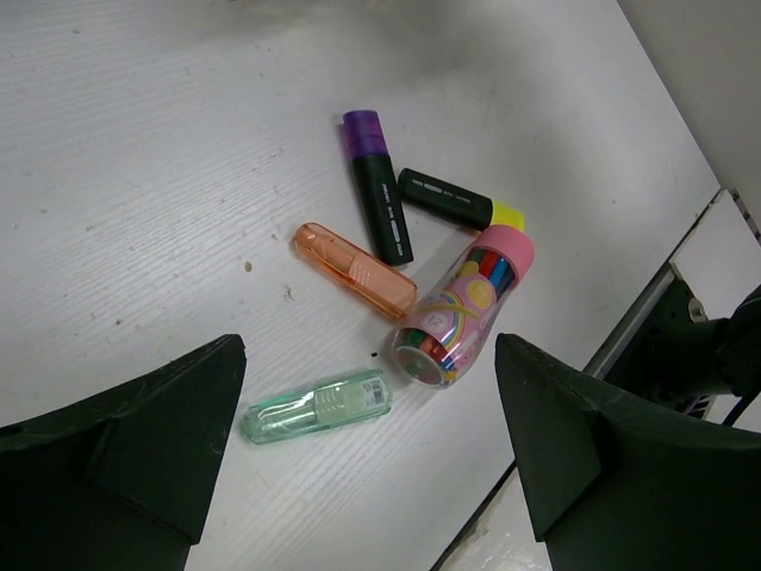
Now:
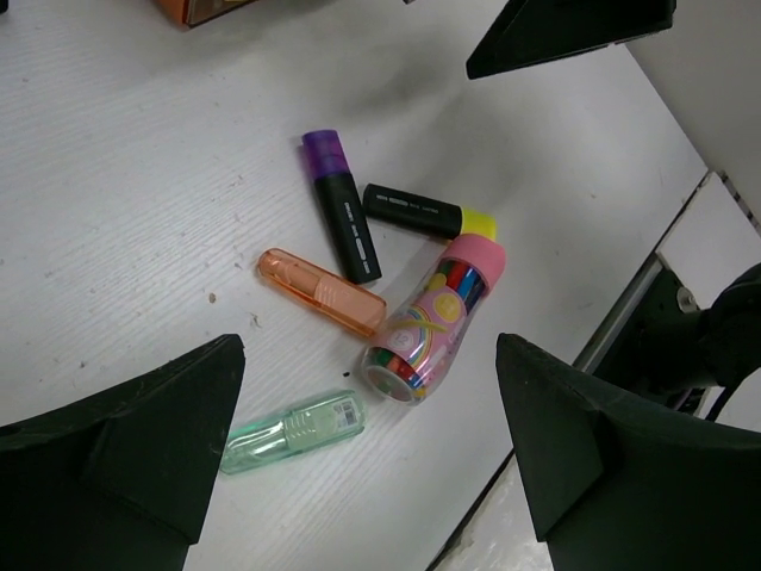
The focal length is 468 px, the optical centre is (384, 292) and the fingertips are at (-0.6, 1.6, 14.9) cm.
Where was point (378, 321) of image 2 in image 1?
[408, 303]
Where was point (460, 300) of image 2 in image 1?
[492, 287]
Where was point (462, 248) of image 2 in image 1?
[494, 238]
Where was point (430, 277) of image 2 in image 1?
[461, 264]
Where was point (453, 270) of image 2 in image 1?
[485, 258]
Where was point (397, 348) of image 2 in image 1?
[430, 329]
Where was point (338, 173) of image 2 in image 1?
[377, 154]
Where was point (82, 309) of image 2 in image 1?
[120, 266]
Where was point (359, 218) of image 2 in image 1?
[395, 200]
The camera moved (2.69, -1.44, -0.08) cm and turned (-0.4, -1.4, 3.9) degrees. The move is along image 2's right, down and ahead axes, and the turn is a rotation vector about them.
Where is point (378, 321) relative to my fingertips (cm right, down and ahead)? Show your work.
In image 1: (408, 303)
Lens distortion: small
With the camera's turn undone = (408, 303) rotated by (0.4, 1.4, -3.9) degrees = (420, 298)
Shift in x = 420 − 378 = 42 px
Pixels from centre = 420 − 384 = 36 px
Depth = (focal length × move right − pixels from centre × move ahead) / shift = (468 × 2.69 − 36 × (-0.08)) / 42 = (1258.92 − (-2.88)) / 42 = 1261.8 / 42 = 30.0 cm
Right of the camera = (x − centre x) × depth / focal length = (378 − 384) × 30.0 / 468 = -0.4 cm
Down from the camera = (y − centre y) × depth / focal length = (321 − 292) × 30.0 / 468 = 1.9 cm
From the fingertips = (right, down, depth) − fingertips = (-0.4, 1.9, 30.0) − (-0.6, 1.6, 14.9) = (0.2, 0.3, 15.1) cm
Is that point where the fingertips would close? no
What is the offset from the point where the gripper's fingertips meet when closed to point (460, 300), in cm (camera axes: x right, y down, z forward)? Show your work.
In image 1: (492, 287)
Lens distortion: small
With the camera's turn undone = (492, 287) rotated by (0.4, 1.4, -3.9) degrees = (503, 276)
Shift in x = 503 − 460 = 43 px
Pixels from centre = 503 − 384 = 119 px
Depth = (focal length × move right − pixels from centre × move ahead) / shift = (468 × 2.69 − 119 × (-0.08)) / 43 = (1258.92 − (-9.52)) / 43 = 1268.44 / 43 = 29.5 cm
Right of the camera = (x − centre x) × depth / focal length = (460 − 384) × 29.5 / 468 = 4.8 cm
Down from the camera = (y − centre y) × depth / focal length = (300 − 292) × 29.5 / 468 = 0.5 cm
From the fingertips = (right, down, depth) − fingertips = (4.8, 0.5, 29.5) − (-0.6, 1.6, 14.9) = (5.4, -1.1, 14.6) cm
Is that point where the fingertips would close? no
